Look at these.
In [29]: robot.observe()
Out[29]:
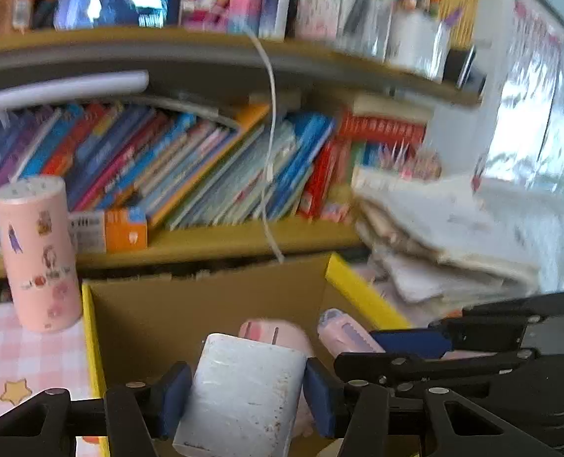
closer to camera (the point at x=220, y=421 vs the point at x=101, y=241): the point at x=220, y=421
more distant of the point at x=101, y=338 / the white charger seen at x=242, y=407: the point at x=101, y=338
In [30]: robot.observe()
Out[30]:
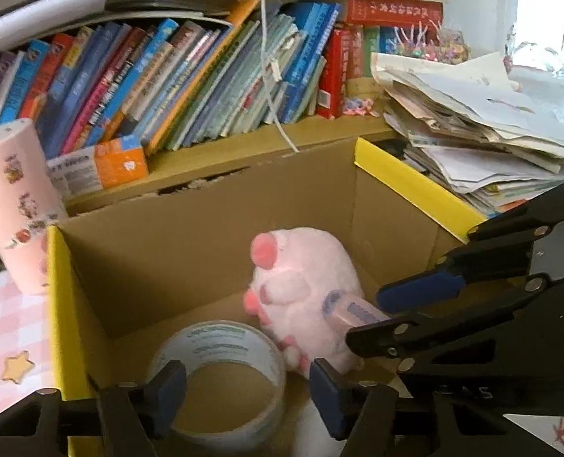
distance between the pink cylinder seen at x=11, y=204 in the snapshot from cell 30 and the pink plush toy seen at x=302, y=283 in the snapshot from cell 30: 25.6 centimeters
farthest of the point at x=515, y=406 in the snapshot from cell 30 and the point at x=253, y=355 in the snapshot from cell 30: the point at x=253, y=355 in the snapshot from cell 30
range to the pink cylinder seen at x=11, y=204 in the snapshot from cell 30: 25.9 centimeters
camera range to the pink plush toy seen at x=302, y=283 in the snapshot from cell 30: 23.0 centimeters
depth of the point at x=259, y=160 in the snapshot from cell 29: 56.9 centimeters
